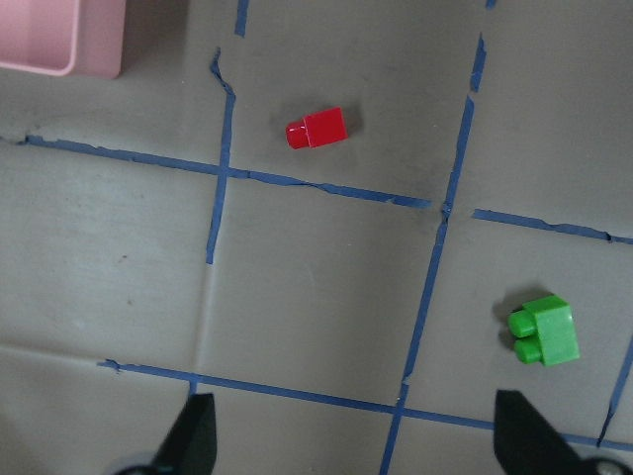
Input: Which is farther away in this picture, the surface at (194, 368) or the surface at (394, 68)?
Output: The surface at (194, 368)
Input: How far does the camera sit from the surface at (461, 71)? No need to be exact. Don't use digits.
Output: Forty-five centimetres
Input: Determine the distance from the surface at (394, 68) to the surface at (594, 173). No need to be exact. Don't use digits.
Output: Twenty-three centimetres
